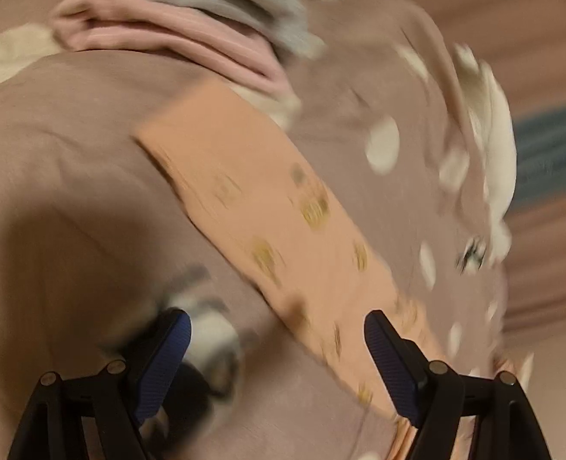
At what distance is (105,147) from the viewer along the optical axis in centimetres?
9.9

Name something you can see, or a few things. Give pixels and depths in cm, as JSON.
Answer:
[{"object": "peach sleeve", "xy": [271, 230], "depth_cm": 16.6}]

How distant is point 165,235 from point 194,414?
0.088 m

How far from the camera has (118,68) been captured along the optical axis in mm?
105

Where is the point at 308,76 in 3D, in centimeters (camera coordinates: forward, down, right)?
(24.3, -16.0, 2.6)

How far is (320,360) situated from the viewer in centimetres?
16.6

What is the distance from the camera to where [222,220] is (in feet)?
0.464

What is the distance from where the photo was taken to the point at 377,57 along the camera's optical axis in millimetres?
285

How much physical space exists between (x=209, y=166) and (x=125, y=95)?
0.065m

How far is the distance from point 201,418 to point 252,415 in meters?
0.031

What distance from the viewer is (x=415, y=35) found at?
0.941ft

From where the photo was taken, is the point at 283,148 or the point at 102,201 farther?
the point at 283,148

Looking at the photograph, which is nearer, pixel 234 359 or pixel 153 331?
pixel 153 331

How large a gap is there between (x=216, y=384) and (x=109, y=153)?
12.3cm

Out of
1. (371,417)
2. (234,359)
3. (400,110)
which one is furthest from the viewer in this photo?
(400,110)

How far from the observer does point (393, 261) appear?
288 millimetres

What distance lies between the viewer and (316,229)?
19.8 cm

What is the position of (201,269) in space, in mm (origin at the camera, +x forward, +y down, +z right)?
(126, 19, -40)
